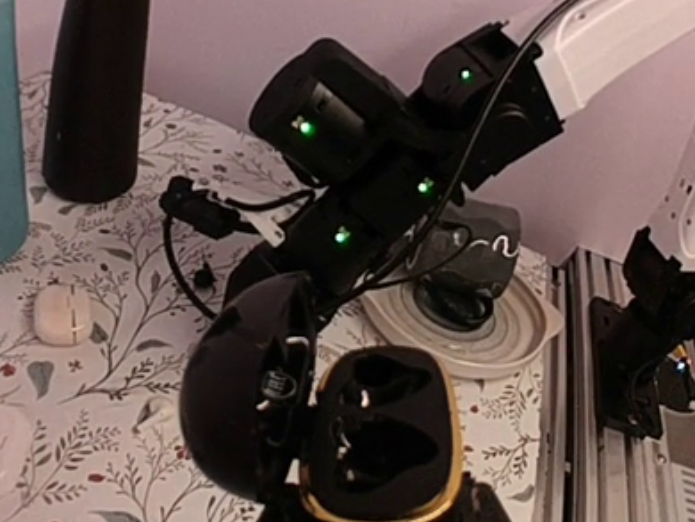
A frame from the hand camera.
(1) does point (73, 191) sit closer to the lens than point (337, 104) does
Solution: no
(2) Quick check: how far is point (73, 191) from point (337, 104)?
Solution: roughly 12.9 inches
(3) Along the viewing direction, how far away is point (0, 170)?
Solution: roughly 15.9 inches
(4) Which is nearer to the camera, would you say: point (462, 512) or point (220, 492)?
Solution: point (462, 512)
(5) Let me know the depth of point (560, 159).
Solution: roughly 28.0 inches
(6) In this picture, how far from the camera is point (617, 483)?
Solution: roughly 17.5 inches
